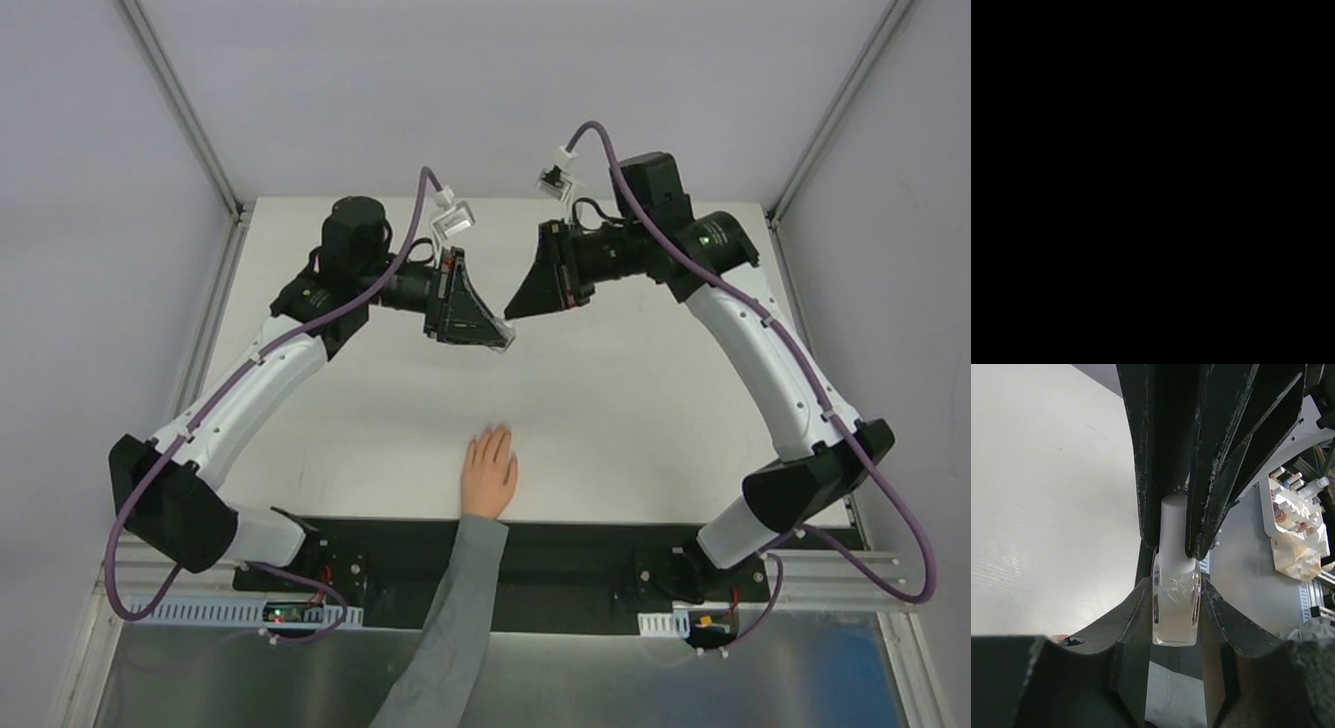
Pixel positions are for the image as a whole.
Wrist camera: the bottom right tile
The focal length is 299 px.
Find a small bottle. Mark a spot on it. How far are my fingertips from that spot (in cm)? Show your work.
Where the fingertips would meet: at (1175, 585), depth: about 14.9 cm
Small bottle: at (1176, 626), depth: about 12.8 cm
Forward = object depth - fingertip depth = 12.8 - 14.9 = -2.1 cm
Right of the fingertips: about 0.0 cm
Down from the fingertips: about 1.5 cm
Straight-line distance = sqrt(forward^2 + right^2 + down^2) = sqrt((-2.1)^2 + 0.0^2 + 1.5^2) = 2.6 cm
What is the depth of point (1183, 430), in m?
0.11
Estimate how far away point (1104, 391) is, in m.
0.64
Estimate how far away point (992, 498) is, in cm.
41.8
